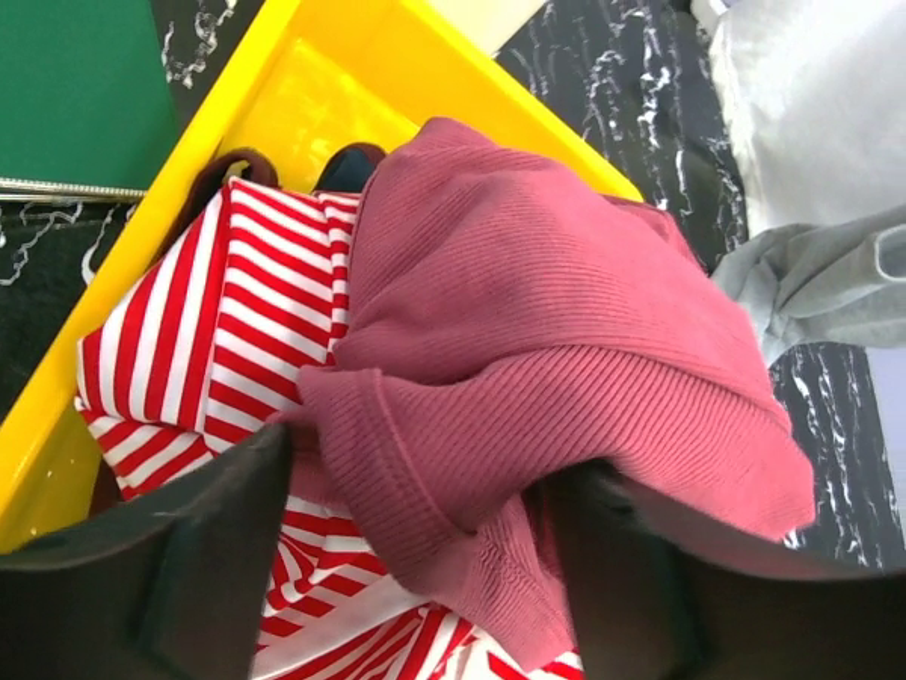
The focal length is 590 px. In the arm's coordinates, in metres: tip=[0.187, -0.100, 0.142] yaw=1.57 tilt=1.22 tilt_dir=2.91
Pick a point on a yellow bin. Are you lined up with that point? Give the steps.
Yellow bin: at (320, 76)
Spot straight below the gripper: (417, 444)
Error right in the image ~ 0.017 m (as if seen from straight overhead; perspective puts the point's pixel left of the landing spot)
Error up in the image ~ 0.227 m
Image right, in the arm's axes = (cos(yaw), sin(yaw)) = (cos(1.57), sin(1.57)) = (0.001, 1.000)
Image up, in the arm's axes = (-sin(yaw), cos(yaw)) = (-1.000, 0.001)
Move = error right * image right + error up * image up = 0.017 * (0.001, 1.000) + 0.227 * (-1.000, 0.001) = (-0.227, 0.017) m
Target = tip + move = (0.187, -0.100) + (-0.227, 0.017) = (-0.040, -0.083) m
Distance to move = sqrt((-0.227)**2 + 0.017**2) = 0.228 m
Lined up (within 0.02 m)? 0.228 >= 0.02, so no
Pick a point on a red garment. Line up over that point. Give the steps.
Red garment: at (541, 328)
Spot straight below the gripper: (417, 444)
Error right in the image ~ 0.007 m
Error up in the image ~ 0.020 m
Image right, in the arm's axes = (cos(yaw), sin(yaw)) = (cos(1.57), sin(1.57)) = (0.001, 1.000)
Image up, in the arm's axes = (-sin(yaw), cos(yaw)) = (-1.000, 0.001)
Move = error right * image right + error up * image up = 0.007 * (0.001, 1.000) + 0.020 * (-1.000, 0.001) = (-0.020, 0.007) m
Target = tip + move = (0.187, -0.100) + (-0.020, 0.007) = (0.167, -0.093) m
Distance to move = sqrt((-0.020)**2 + 0.007**2) = 0.021 m
Lined up already (within 0.02 m)? 0.021 >= 0.02, so no
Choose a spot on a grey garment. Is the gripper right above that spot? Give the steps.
Grey garment: at (810, 283)
Spot straight below the gripper: (417, 444)
Error right in the image ~ 0.387 m
Error up in the image ~ 0.167 m
Image right, in the arm's axes = (cos(yaw), sin(yaw)) = (cos(1.57), sin(1.57)) = (0.001, 1.000)
Image up, in the arm's axes = (-sin(yaw), cos(yaw)) = (-1.000, 0.001)
Move = error right * image right + error up * image up = 0.387 * (0.001, 1.000) + 0.167 * (-1.000, 0.001) = (-0.167, 0.387) m
Target = tip + move = (0.187, -0.100) + (-0.167, 0.387) = (0.020, 0.287) m
Distance to move = sqrt((-0.167)**2 + 0.387**2) = 0.421 m
Lined up (within 0.02 m)? 0.421 >= 0.02, so no
